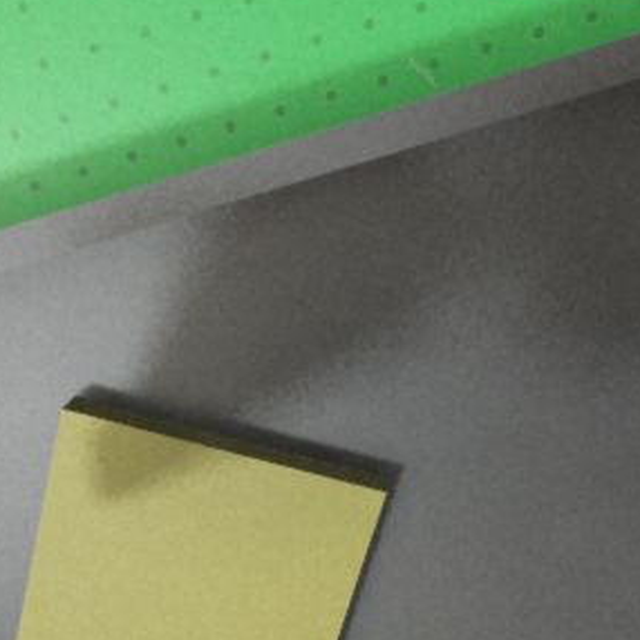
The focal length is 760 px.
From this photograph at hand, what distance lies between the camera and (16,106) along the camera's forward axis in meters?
0.146

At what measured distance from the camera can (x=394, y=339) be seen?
0.500 feet

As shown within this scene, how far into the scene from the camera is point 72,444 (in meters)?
0.148

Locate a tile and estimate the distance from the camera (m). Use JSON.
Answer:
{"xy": [191, 573], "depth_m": 0.154}

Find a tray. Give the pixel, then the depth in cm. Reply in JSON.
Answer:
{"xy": [551, 444], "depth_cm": 15.7}

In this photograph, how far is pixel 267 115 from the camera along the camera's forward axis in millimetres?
146

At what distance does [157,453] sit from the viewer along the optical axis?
149mm

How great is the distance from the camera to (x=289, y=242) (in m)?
0.148

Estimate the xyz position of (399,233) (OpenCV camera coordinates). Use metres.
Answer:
(0.015, -0.016, 0.148)

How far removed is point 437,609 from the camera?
6.52 inches

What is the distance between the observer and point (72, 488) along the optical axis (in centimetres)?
15.0
